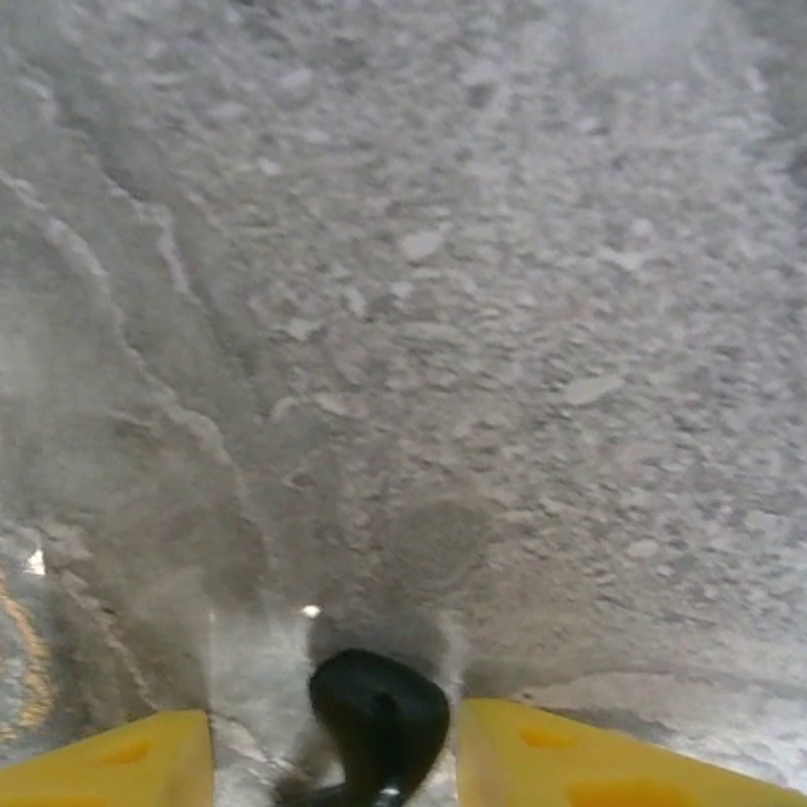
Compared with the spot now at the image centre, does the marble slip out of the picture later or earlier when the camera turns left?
later

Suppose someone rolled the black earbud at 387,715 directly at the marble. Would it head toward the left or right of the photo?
left

